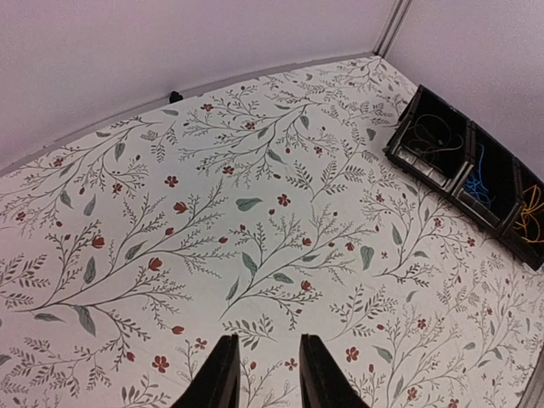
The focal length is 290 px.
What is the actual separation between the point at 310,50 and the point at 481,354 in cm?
63.4

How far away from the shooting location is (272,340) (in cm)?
27.0

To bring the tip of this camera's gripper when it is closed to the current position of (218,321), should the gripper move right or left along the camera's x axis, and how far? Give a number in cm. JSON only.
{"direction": "left", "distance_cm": 5.2}

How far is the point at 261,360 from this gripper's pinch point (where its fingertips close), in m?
0.196

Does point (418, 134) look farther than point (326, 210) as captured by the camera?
Yes

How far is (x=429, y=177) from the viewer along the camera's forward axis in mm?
394

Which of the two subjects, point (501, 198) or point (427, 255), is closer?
point (427, 255)

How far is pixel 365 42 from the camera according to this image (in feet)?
2.084

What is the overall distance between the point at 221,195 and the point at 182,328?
163 mm

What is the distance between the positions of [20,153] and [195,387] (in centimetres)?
46.0

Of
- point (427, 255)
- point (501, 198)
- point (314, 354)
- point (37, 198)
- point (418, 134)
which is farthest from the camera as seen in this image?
point (418, 134)

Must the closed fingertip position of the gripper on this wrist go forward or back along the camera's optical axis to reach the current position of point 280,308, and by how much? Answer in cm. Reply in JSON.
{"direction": "forward", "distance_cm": 19.7}

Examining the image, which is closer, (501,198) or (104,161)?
(104,161)

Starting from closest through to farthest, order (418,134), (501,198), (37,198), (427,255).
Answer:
1. (37,198)
2. (427,255)
3. (501,198)
4. (418,134)

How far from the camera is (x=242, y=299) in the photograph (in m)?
0.288

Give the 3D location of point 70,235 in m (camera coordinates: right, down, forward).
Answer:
(-0.232, 0.042, 0.282)

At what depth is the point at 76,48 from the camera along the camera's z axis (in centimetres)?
28.0

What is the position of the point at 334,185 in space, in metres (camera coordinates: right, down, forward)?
(0.089, -0.020, 0.389)

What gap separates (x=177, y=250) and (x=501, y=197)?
20.45 inches

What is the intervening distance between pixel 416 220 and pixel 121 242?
1.280 feet

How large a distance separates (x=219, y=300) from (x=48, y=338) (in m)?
0.197

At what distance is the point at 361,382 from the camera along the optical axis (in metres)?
0.258

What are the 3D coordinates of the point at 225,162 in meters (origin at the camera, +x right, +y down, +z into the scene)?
(-0.057, -0.049, 0.376)

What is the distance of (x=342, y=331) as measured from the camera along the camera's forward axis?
0.286 metres

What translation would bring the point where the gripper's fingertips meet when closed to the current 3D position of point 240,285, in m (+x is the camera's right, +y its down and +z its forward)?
(-0.030, 0.038, 0.202)

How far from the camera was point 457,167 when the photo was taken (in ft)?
1.229

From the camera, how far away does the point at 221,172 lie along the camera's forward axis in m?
0.366
